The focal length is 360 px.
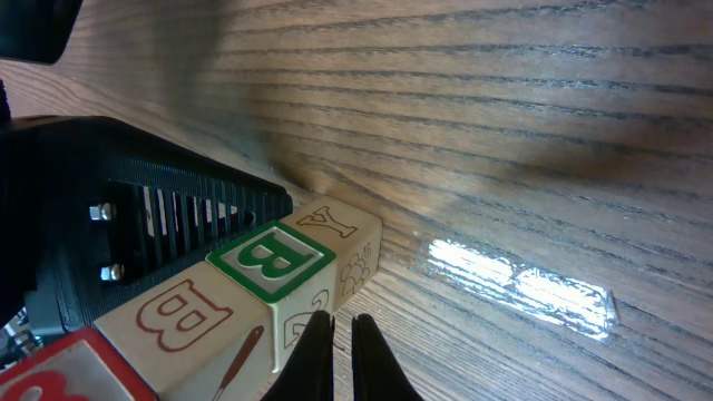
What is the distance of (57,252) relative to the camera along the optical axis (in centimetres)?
10.7

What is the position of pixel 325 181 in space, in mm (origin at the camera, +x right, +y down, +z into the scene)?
(-11, -8, 151)

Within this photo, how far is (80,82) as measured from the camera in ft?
0.870

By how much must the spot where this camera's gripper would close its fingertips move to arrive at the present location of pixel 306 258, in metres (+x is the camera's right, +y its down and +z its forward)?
(-0.014, -0.016, 0.020)

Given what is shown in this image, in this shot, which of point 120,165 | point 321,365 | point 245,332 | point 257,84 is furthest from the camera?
point 257,84

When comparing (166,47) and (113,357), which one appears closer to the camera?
(113,357)

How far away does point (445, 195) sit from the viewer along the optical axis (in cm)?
12.1

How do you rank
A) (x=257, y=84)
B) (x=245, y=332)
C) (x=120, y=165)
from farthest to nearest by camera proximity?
(x=257, y=84) > (x=120, y=165) > (x=245, y=332)

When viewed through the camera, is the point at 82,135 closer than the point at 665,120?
No

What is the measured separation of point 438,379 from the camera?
15.6 cm

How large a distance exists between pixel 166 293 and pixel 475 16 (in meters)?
0.110

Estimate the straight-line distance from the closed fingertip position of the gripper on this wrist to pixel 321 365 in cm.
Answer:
2.9

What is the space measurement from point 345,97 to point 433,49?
37mm

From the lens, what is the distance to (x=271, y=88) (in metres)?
0.150

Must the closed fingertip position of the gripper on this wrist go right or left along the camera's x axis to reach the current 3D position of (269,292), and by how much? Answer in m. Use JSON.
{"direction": "left", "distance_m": 0.023}

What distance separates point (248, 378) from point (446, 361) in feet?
0.286

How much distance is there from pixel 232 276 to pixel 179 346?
2.4 centimetres

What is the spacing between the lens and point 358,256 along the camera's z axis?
0.131 m

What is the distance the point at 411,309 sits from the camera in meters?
0.149

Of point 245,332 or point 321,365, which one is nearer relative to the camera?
point 321,365

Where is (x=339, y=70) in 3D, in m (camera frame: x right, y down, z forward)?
(-0.005, -0.045, 0.127)

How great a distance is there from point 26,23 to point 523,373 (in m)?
0.198

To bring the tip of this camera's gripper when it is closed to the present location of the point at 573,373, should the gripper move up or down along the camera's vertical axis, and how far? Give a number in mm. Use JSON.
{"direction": "down", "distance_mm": 22}

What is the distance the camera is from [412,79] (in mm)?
112

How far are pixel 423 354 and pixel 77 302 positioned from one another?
0.129 metres

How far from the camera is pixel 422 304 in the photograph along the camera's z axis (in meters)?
0.145

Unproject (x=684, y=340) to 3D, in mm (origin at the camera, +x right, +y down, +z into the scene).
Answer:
(87, 37, 94)
